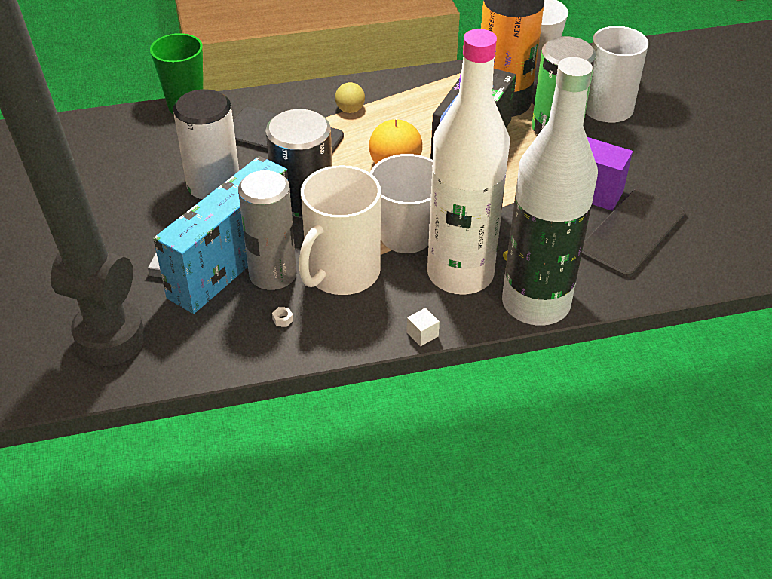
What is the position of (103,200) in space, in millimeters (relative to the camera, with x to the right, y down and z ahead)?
(-343, -108, 1215)

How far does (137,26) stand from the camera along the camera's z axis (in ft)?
10.569

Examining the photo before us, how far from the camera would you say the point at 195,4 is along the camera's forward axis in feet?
8.300

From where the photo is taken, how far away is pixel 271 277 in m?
1.092

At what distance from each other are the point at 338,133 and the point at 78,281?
0.455 metres

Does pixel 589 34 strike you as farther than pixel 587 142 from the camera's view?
Yes

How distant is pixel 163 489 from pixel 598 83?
121.8 cm

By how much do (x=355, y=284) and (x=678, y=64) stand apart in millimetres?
643

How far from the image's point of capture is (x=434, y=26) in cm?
252.4

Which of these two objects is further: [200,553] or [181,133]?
[200,553]

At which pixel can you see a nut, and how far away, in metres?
(280, 313), 1.081 metres

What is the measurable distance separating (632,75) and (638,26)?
6.902 feet

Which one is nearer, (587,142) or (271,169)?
(587,142)

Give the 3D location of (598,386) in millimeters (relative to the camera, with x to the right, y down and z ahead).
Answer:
(468, 214, 2204)

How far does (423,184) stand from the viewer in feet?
3.798

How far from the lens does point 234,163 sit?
1198mm

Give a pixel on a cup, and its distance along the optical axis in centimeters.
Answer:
(405, 186), 116.5 centimeters

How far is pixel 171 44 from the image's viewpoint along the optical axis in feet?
4.307

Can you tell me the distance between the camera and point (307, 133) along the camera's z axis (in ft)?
3.705
